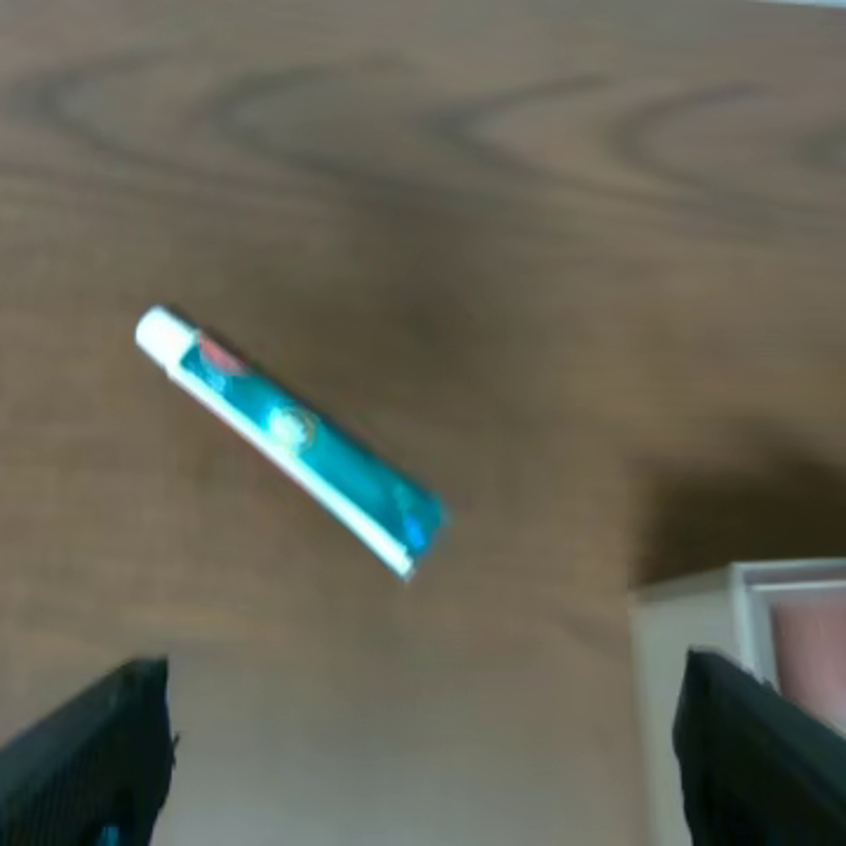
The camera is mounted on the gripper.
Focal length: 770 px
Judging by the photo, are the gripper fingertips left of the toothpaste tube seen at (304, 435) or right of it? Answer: Right
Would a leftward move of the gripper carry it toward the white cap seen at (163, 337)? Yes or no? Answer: Yes
